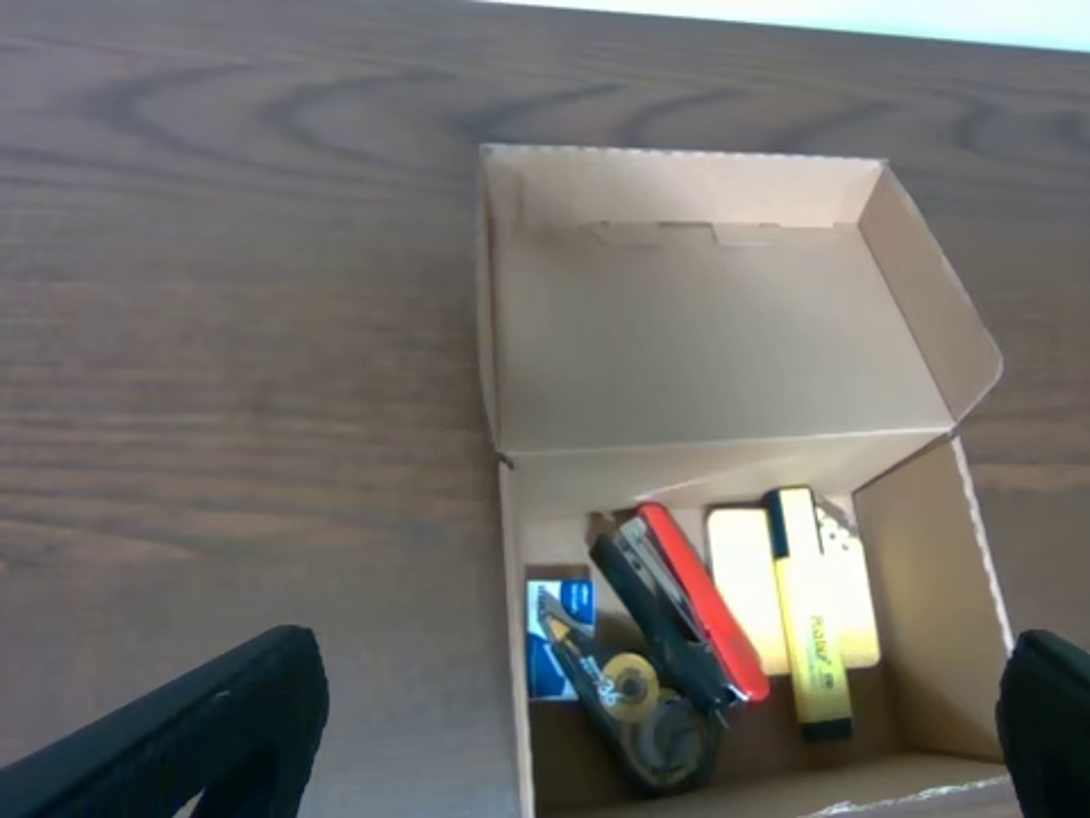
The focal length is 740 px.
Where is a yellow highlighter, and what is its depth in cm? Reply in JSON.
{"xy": [800, 566], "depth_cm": 35.0}
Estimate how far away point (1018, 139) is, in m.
0.52
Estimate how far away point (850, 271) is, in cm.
35.9
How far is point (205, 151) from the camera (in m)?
0.40
